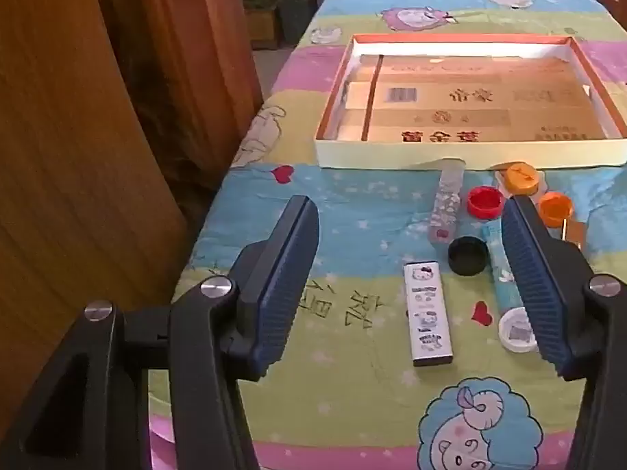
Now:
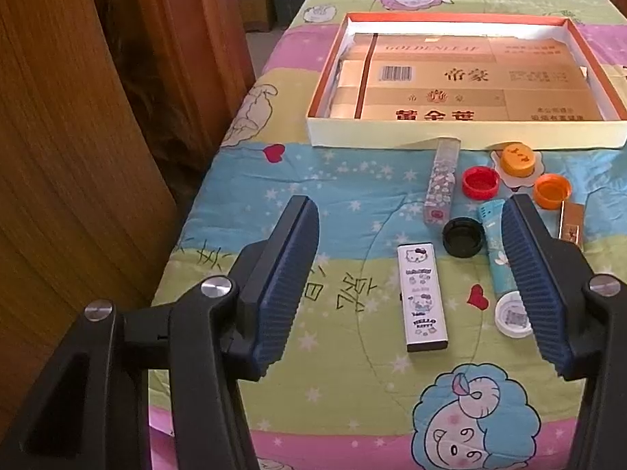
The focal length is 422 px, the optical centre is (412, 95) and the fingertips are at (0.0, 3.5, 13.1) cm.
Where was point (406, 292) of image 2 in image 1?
[412, 309]
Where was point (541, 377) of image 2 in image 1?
[544, 389]
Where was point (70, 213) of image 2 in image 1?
[86, 235]
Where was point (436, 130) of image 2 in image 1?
[442, 151]
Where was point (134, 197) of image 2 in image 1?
[149, 218]
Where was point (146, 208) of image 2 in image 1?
[160, 229]
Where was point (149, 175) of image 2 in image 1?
[161, 195]
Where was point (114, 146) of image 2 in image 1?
[128, 169]
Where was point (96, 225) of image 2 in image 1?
[112, 246]
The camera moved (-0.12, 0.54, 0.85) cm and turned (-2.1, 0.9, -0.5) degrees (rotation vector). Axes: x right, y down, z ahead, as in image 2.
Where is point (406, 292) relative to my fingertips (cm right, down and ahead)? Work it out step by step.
Same point in image 1: (412, 309)
Lens distortion: too large to triangulate
Estimated depth ≈ 24.8 cm
Right of the camera ≈ -0.4 cm
Down from the camera ≈ 12.5 cm
Offset = (right, down, depth) − fingertips = (-0.4, 12.5, 24.8) − (0.0, 3.5, 13.1) = (-0.4, 9.0, 11.7) cm
Between the fingers? no
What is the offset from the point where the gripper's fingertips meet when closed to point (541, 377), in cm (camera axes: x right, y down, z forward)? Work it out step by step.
Same point in image 1: (544, 389)
Lens distortion: too large to triangulate
Estimated depth ≈ 20.2 cm
Right of the camera ≈ 7.7 cm
Down from the camera ≈ 16.8 cm
Offset = (right, down, depth) − fingertips = (7.7, 16.8, 20.2) − (0.0, 3.5, 13.1) = (7.7, 13.3, 7.1) cm
Between the fingers? no
